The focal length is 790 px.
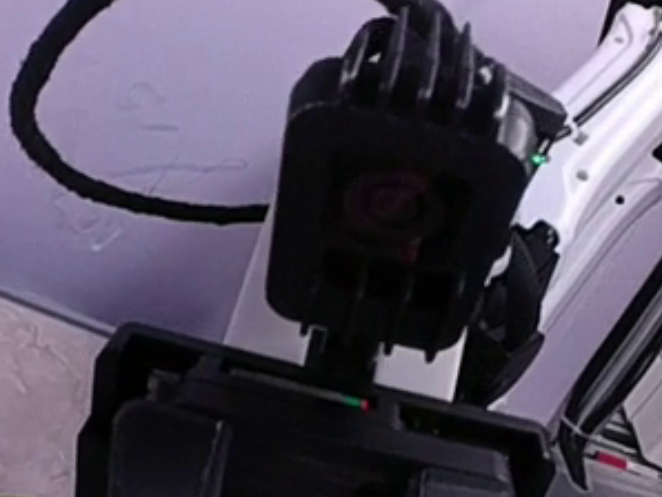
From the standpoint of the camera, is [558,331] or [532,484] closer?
[532,484]

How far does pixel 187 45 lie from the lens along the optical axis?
58.0cm

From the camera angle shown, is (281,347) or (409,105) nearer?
(409,105)

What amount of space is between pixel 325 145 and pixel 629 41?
0.323 metres

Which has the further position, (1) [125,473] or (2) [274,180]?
(2) [274,180]

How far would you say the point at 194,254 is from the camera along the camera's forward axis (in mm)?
661

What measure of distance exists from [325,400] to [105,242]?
0.537 m

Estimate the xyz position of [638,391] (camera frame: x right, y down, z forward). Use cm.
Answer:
(35.6, 16.5, 85.2)

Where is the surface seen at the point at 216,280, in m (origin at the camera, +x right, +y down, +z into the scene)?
(-0.099, 0.028, 0.673)

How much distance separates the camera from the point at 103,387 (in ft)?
0.527

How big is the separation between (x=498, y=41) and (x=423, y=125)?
1.690ft

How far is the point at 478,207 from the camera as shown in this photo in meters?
0.111

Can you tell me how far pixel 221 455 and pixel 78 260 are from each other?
0.566 meters

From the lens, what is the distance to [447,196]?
11.0 cm

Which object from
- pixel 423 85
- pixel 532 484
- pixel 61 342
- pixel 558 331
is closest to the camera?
pixel 423 85

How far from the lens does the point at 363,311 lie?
0.415 feet

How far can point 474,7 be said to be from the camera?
57.1cm

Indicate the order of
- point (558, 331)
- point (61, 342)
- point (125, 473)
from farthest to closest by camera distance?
point (558, 331) > point (61, 342) > point (125, 473)

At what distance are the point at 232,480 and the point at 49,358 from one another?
1.469ft

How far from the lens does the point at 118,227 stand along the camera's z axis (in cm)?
64.8

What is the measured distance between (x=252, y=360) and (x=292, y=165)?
0.062 metres

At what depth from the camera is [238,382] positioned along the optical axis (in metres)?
0.151

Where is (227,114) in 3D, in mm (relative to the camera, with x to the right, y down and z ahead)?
(-81, -105, 605)
